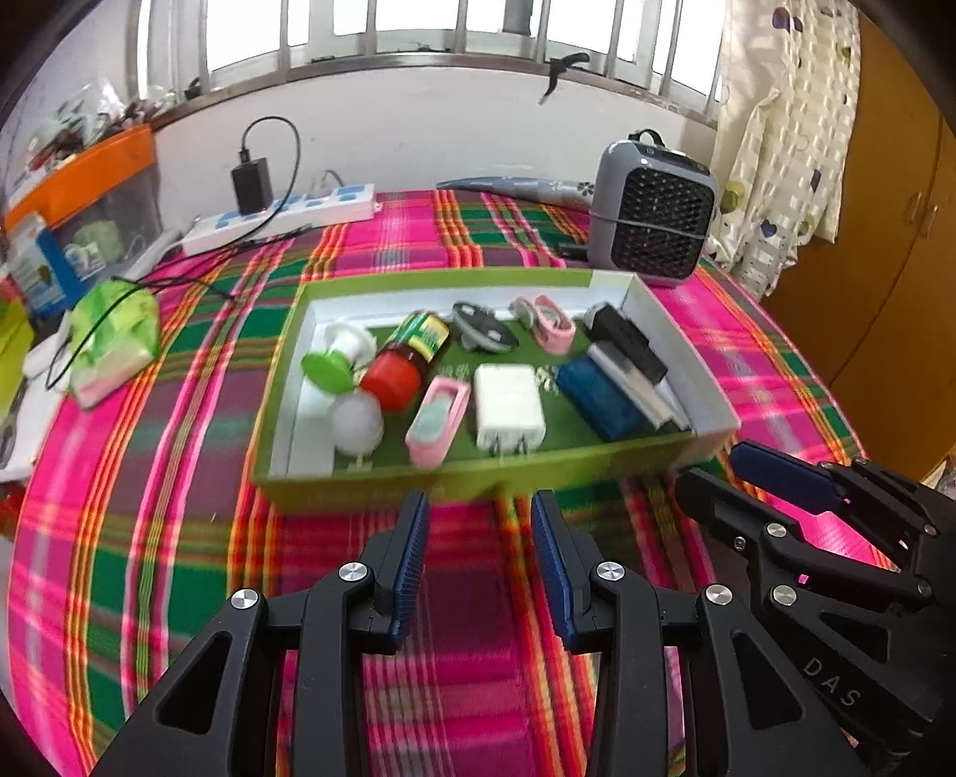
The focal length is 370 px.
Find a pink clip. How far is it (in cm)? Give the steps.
Location: (433, 430)
Edge pixels: (416, 414), (456, 432)
Apparent size = sqrt((456 - 416)^2 + (432 - 414)^2) = 44 px
True size: about 2.0 cm
Distance from the camera = focal length * true size / apparent size = 370 * 2.0 / 44 = 16.8 cm
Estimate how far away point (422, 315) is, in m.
0.199
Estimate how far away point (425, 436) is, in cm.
16.0
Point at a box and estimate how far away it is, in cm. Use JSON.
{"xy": [310, 462], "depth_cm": 16.9}
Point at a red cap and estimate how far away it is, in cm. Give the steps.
Location: (393, 379)
Edge pixels: (370, 365), (412, 399)
Apparent size = sqrt((412 - 370)^2 + (399 - 365)^2) = 54 px
True size: about 2.7 cm
Distance from the camera = focal length * true size / apparent size = 370 * 2.7 / 54 = 18.5 cm
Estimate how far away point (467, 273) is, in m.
0.232
